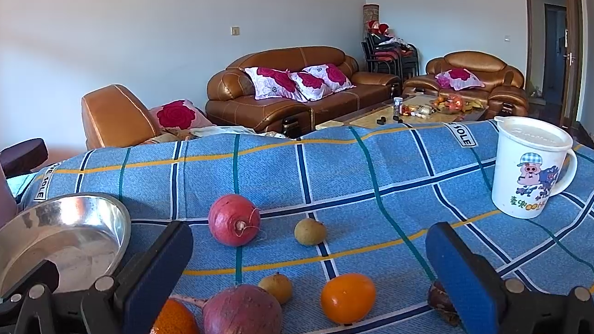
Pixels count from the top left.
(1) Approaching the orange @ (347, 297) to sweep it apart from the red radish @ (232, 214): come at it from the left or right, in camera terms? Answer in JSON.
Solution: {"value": "left"}
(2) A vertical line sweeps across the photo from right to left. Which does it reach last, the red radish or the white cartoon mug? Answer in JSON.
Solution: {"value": "the red radish"}
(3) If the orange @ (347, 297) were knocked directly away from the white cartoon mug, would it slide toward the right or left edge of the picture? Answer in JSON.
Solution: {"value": "left"}
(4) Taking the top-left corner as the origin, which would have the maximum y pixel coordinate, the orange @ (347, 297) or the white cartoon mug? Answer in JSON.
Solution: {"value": "the orange"}
